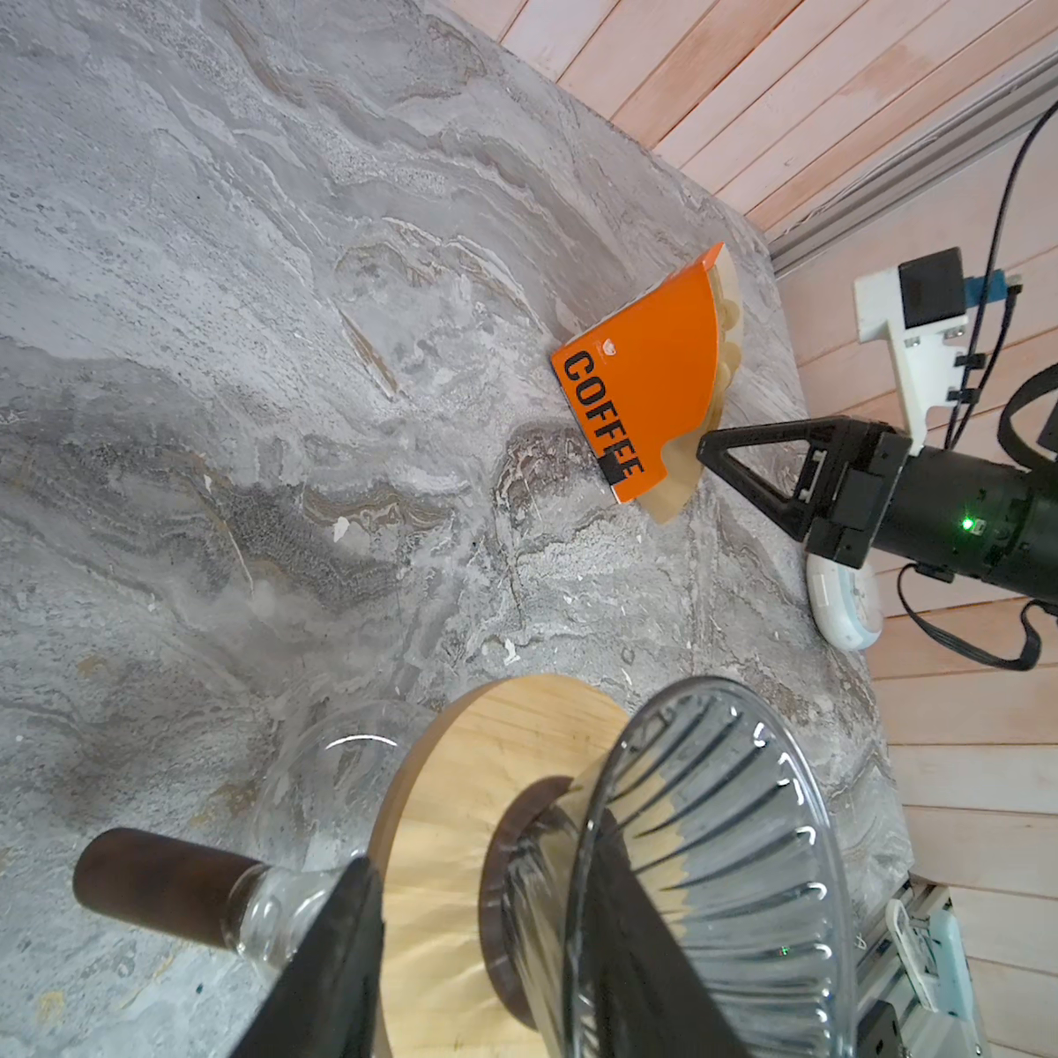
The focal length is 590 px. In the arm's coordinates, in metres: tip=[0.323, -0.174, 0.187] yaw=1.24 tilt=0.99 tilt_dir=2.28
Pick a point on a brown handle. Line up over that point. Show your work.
Brown handle: pixel (162, 883)
Going straight down, the gripper lands at: (195, 822)
Gap right in the image ≈ -0.022 m
Gap up in the image ≈ -0.010 m
Image right, in the arm's axes = (cos(yaw), sin(yaw)) = (cos(1.24), sin(1.24)) = (0.325, 0.946)
Image up, in the arm's axes = (-sin(yaw), cos(yaw)) = (-0.946, 0.325)
Move = gap right × image right + gap up × image up = -0.022 × (0.325, 0.946) + (-0.010) × (-0.946, 0.325) = (0.002, -0.024) m
Target = tip + move = (0.323, -0.174) + (0.002, -0.024) = (0.325, -0.198) m
Length of the move = √(0.002² + (-0.024)²) = 0.024 m
Lined up before moving (within 0.02 m)? 0.024 ≥ 0.02, so no
